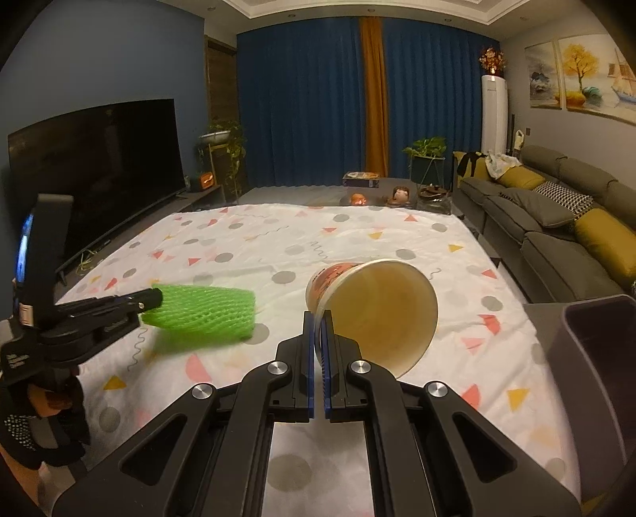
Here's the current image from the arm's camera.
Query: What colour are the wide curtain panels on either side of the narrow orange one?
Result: The wide curtain panels are blue.
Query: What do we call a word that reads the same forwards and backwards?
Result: A palindrome
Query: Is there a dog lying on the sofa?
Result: No, there is no dog on the sofa.
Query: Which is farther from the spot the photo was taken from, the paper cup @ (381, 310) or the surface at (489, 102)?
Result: the surface at (489, 102)
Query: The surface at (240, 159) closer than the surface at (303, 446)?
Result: nope
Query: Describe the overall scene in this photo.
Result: A gripper reaches over a patterned tablecloth in a living room, with a tipped paper cup between its jaws and a second hand-held gripper holding something in green foam netting. Behind the table are a television, long curtains, potted plants and a sofa with cushions. Framed pictures hang on the wall to the right.
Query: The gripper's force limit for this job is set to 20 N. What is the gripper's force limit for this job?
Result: The gripper's force limit is 20 N.
